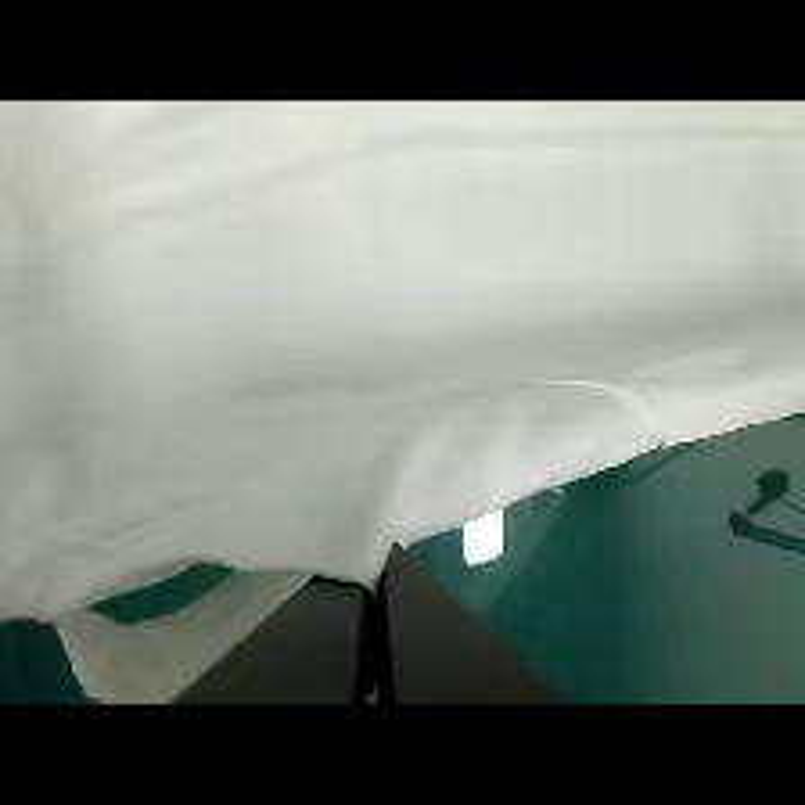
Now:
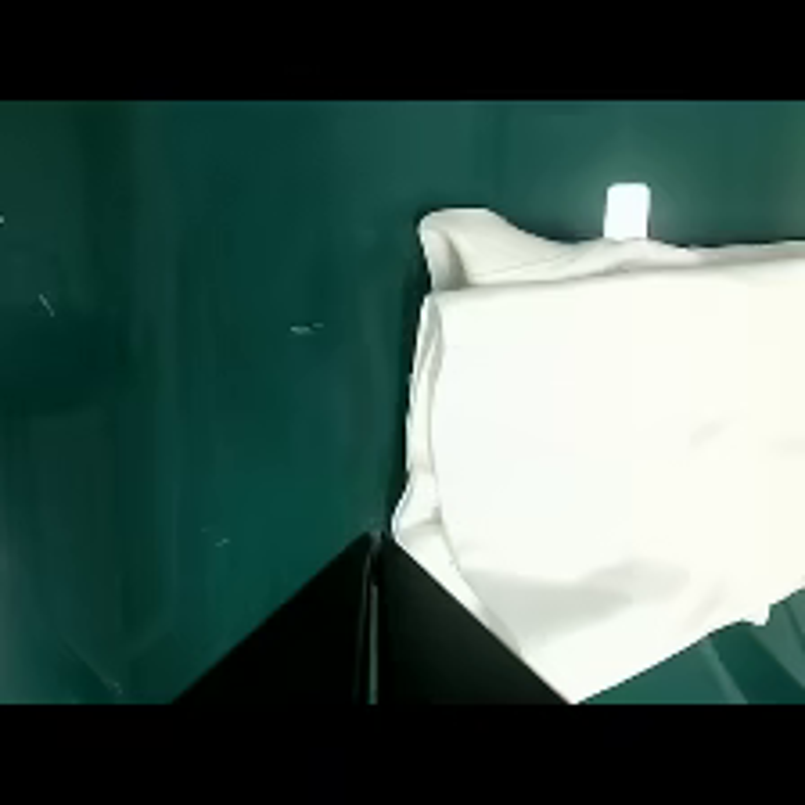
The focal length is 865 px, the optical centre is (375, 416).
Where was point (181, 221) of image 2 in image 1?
out of view
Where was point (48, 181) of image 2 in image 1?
out of view
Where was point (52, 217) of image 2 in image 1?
out of view
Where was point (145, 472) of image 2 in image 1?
out of view
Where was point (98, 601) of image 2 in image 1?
out of view
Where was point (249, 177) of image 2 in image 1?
out of view
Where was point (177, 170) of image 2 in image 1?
out of view
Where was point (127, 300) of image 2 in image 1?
out of view
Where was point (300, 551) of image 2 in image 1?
out of view
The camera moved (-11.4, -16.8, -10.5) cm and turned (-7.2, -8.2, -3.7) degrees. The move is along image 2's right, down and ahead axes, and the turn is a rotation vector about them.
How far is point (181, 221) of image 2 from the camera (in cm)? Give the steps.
In image 1: out of view, so can't triangulate
Depth by eye ≈ 28.8 cm
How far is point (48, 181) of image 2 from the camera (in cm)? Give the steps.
In image 1: out of view, so can't triangulate
Depth by eye ≈ 26.8 cm
